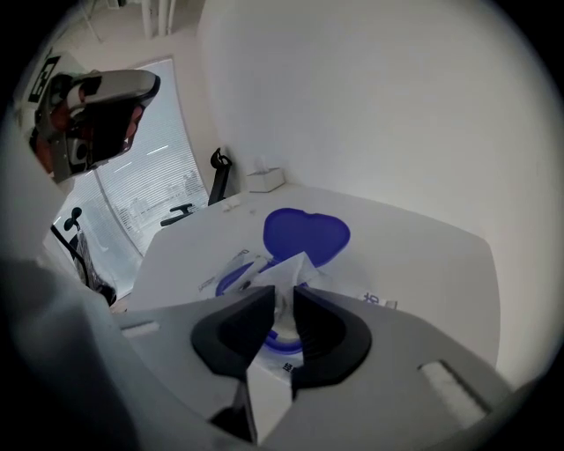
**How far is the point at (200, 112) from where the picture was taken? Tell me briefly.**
37.6 in from the camera.

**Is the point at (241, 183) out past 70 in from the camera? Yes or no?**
no

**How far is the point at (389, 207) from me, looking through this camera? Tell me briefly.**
Depth: 10.8 in.

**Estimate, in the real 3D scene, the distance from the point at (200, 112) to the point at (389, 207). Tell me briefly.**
~64.7 in

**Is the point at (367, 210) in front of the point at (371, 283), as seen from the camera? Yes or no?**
no

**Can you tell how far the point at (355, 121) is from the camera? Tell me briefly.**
Maybe 9.4 in.

